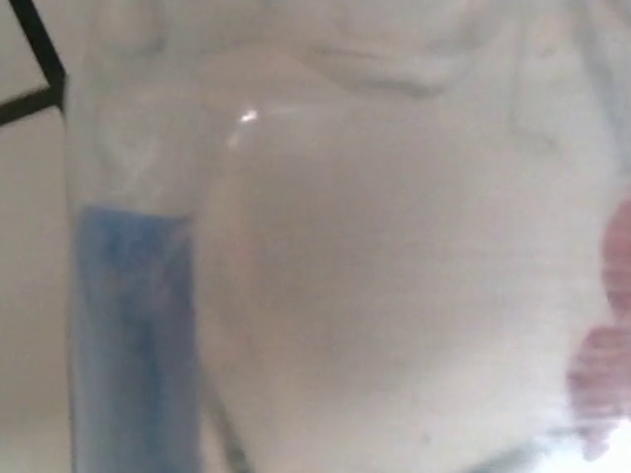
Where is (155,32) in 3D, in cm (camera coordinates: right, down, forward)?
(-2.9, -3.8, 13.0)

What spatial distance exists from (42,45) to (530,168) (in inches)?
3.73

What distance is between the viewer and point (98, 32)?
128 mm

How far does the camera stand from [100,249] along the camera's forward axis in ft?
0.416

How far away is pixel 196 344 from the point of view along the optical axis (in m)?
0.126

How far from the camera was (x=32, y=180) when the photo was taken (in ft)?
0.415

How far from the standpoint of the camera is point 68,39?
127mm

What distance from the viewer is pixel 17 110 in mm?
127

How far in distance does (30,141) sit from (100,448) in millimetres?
58

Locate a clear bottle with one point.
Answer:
(404, 312)

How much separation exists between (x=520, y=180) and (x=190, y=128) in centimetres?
6.5

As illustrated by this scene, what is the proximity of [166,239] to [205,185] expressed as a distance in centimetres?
1.3

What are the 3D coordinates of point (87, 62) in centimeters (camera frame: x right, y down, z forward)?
(-4.1, -3.2, 12.8)

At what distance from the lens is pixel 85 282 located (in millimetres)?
126

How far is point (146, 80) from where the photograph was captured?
12.9 centimetres
